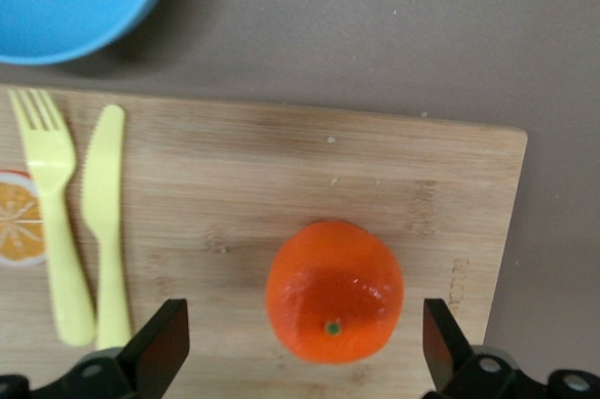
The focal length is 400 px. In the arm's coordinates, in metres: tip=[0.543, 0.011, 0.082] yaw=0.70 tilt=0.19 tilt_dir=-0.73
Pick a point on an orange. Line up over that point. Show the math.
Orange: pixel (335, 291)
Where the gripper would land: (308, 269)
Error right in the image ≈ 0.012 m
Error up in the image ≈ -0.009 m
Image right, in the arm's axes = (cos(yaw), sin(yaw)) = (cos(0.70), sin(0.70)) = (0.765, 0.644)
Image up, in the arm's axes = (-sin(yaw), cos(yaw)) = (-0.644, 0.765)
Move = error right · image right + error up · image up = 0.012 · (0.765, 0.644) + (-0.009) · (-0.644, 0.765) = (0.015, 0.001) m
Target = tip + move = (0.543, 0.011) + (0.015, 0.001) = (0.558, 0.012) m
Distance to move = √(0.015² + 0.001²) = 0.015 m
Lined up before moving (within 0.02 m)? 0.015 < 0.02, so yes
